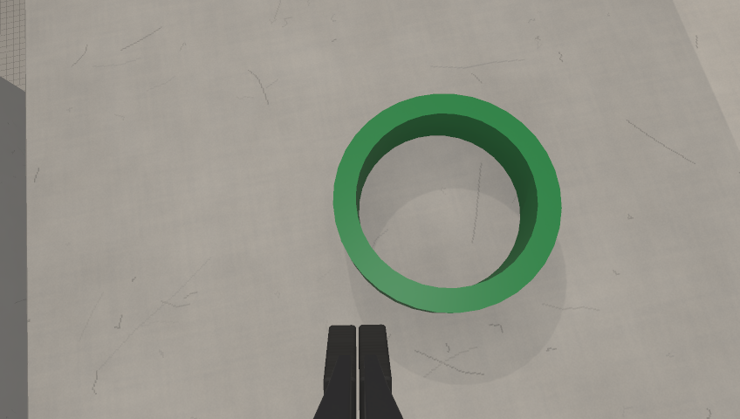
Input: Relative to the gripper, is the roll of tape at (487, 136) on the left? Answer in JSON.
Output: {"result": false}
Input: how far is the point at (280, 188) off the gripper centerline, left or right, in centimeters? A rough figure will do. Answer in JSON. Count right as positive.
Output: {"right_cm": -4}
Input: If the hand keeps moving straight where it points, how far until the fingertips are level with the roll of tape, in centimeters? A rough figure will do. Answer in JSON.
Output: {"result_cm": 10}
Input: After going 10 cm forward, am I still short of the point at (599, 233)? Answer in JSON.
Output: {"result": false}
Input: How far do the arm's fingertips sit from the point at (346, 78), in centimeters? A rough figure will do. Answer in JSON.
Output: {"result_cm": 15}
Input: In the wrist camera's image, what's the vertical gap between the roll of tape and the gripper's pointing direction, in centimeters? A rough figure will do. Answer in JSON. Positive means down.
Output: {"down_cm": -4}
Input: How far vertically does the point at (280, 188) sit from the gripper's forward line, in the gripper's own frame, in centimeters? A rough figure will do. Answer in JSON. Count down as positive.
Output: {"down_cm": -2}
